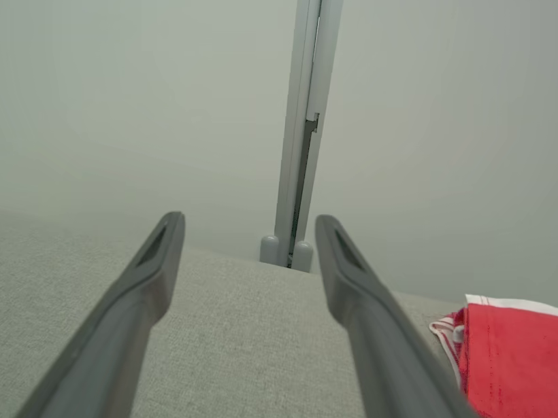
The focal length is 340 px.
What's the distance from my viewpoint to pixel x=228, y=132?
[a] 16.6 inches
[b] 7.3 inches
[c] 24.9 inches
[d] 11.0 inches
[c]

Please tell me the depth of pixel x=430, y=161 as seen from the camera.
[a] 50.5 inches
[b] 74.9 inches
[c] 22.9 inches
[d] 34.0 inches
[c]

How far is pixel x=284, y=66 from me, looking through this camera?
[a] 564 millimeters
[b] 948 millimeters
[a]

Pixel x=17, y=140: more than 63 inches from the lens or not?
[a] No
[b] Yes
[a]

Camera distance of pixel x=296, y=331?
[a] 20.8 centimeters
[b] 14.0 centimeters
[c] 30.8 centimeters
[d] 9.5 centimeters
[c]

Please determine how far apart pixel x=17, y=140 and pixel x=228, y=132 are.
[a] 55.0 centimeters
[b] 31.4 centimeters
[a]

